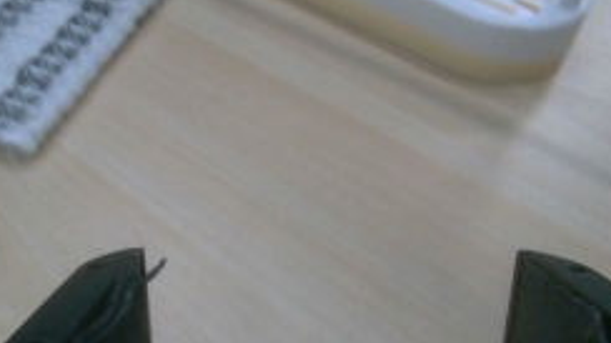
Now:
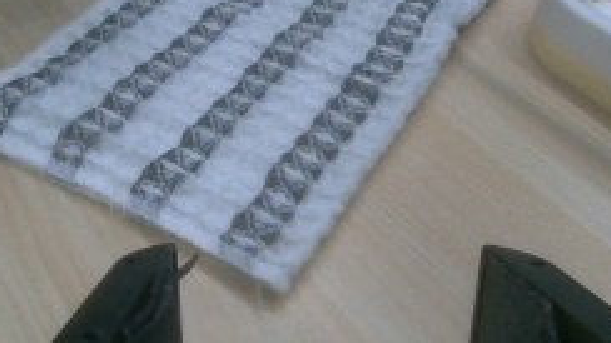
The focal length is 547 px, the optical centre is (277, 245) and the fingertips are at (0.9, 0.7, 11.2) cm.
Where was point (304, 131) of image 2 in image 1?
[48, 41]
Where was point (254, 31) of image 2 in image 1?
out of view
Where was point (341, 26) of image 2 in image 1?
out of view
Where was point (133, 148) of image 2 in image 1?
out of view
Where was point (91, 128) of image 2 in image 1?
out of view
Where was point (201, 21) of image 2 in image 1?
out of view
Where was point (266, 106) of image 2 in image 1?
[18, 30]
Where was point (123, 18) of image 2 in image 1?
out of view
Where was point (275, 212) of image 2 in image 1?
[23, 98]
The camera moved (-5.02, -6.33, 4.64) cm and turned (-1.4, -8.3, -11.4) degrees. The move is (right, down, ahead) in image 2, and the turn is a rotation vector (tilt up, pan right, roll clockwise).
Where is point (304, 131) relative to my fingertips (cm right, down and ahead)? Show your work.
Same point in image 1: (48, 41)
Lens distortion: small
With the camera's turn undone = (48, 41) rotated by (1.4, 8.3, 11.4) degrees = (178, 2)
Disparity in y = 2 - 131 = -129 px
Pixels from centre = 2 - 245 = -243 px
Depth = (focal length * move down - pixels from centre * move ahead) / disparity = (547 * (-6.33) - (-243) * 4.64) / (-129) = (-3462.51 - (-1127.52)) / (-129) = -2334.99 / (-129) = 18.1 cm
Right of the camera = (x - centre x) * depth / focal length = (304 - 277) * 18.1 / 547 = 0.9 cm
Down from the camera = (y - centre y) * depth / focal length = (131 - 245) * 18.1 / 547 = -3.8 cm
Offset = (right, down, depth) - fingertips = (0.9, -3.8, 18.1) - (0.9, 0.7, 11.2) = (0.0, -4.5, 6.9) cm
Between the fingers? no
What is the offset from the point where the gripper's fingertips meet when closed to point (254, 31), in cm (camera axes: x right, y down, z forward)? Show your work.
Same point in image 1: out of view, so can't triangulate
Depth ~ 21.0 cm
Right of the camera = (x - centre x) * depth / focal length = (254 - 277) * 21.0 / 547 = -0.9 cm
Down from the camera = (y - centre y) * depth / focal length = (31 - 245) * 21.0 / 547 = -8.2 cm
Offset = (right, down, depth) - fingertips = (-0.9, -8.2, 21.0) - (0.9, 0.7, 11.2) = (-1.8, -8.9, 9.8) cm
Between the fingers? no
